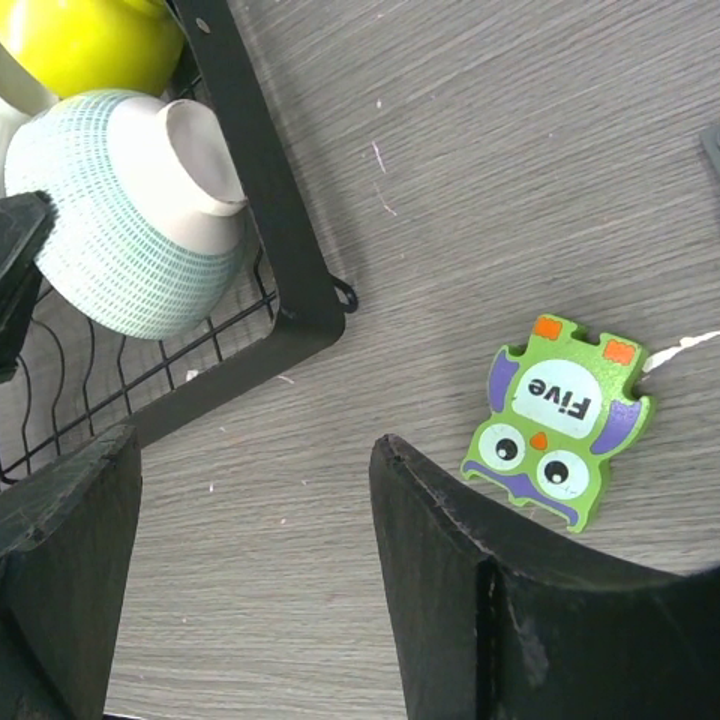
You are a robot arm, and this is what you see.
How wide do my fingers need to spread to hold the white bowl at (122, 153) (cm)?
~7.9 centimetres
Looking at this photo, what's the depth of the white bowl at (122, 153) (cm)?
~24.0 centimetres
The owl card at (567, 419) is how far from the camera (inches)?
~9.0 inches
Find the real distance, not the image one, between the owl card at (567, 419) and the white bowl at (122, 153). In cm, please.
~18.8 centimetres
